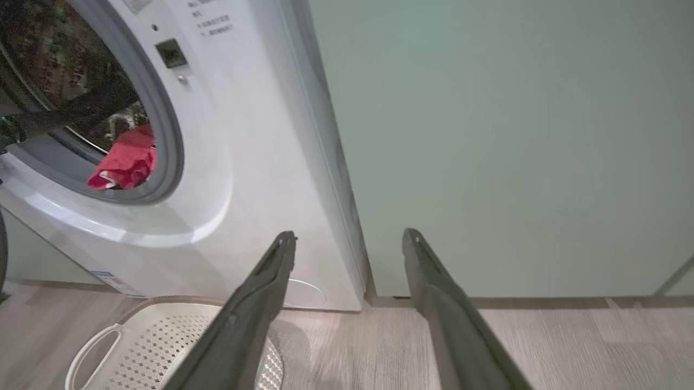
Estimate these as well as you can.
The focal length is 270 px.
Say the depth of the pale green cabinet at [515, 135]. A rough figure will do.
The pale green cabinet at [515, 135] has a depth from the camera of 23 cm.
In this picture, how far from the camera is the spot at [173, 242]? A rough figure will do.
Relative to the camera, the spot at [173, 242] sits at a depth of 43 cm.
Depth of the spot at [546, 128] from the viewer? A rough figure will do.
The spot at [546, 128] sits 22 cm from the camera.
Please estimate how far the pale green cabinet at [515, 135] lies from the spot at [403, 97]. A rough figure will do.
The distance from the pale green cabinet at [515, 135] to the spot at [403, 97] is 11 cm.
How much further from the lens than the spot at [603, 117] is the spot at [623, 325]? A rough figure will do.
The extra depth of the spot at [623, 325] over the spot at [603, 117] is 22 cm.
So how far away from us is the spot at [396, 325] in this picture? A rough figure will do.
The spot at [396, 325] sits 50 cm from the camera.
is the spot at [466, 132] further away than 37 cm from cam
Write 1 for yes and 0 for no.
0
